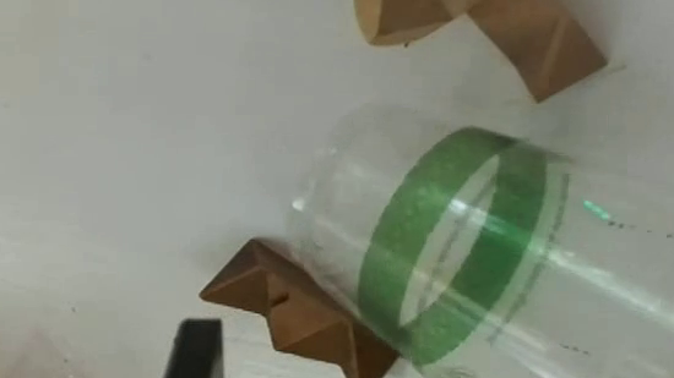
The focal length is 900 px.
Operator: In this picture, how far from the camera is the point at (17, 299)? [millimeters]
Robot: About 337 millimeters from the camera.
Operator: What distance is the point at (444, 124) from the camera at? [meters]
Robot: I'd say 0.272 meters.
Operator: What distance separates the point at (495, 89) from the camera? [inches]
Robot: Depth: 10.5 inches.
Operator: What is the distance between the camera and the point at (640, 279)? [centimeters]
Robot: Close to 25.2 centimeters.
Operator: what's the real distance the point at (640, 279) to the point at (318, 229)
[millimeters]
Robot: ~97 millimeters
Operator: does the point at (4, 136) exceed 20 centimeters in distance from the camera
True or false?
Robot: true
